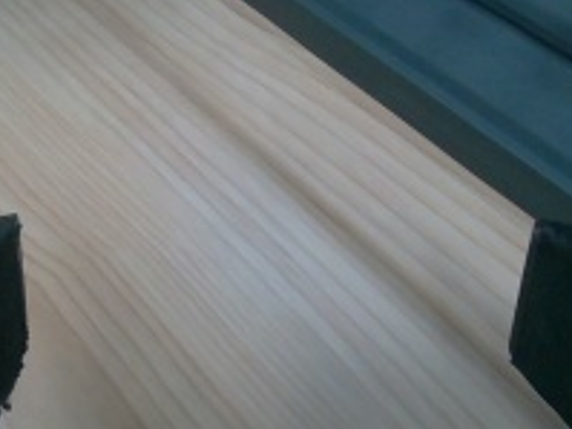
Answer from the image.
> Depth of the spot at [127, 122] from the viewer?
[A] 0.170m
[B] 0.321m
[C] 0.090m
[A] 0.170m
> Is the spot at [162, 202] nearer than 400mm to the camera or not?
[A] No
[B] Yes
[B] Yes
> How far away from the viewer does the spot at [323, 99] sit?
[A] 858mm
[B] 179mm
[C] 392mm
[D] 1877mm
[B] 179mm
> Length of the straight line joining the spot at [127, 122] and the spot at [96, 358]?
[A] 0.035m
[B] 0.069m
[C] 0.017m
[B] 0.069m
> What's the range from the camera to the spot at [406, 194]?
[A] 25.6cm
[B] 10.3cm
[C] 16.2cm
[C] 16.2cm
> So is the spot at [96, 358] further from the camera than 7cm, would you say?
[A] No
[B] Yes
[B] Yes
